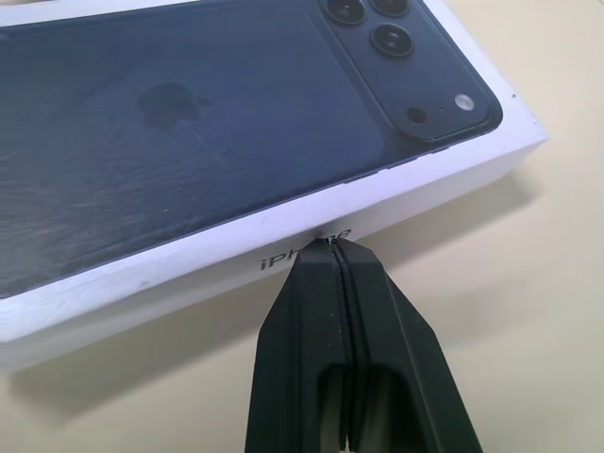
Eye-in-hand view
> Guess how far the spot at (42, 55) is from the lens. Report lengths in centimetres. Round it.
Roughly 10 centimetres.
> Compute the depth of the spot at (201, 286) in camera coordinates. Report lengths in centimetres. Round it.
Roughly 9 centimetres.
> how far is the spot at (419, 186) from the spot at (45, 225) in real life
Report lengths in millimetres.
Roughly 90 millimetres.
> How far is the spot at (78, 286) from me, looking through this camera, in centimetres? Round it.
Roughly 8 centimetres.
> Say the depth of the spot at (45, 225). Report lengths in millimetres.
Roughly 79 millimetres.
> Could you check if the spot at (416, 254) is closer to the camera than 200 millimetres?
Yes.
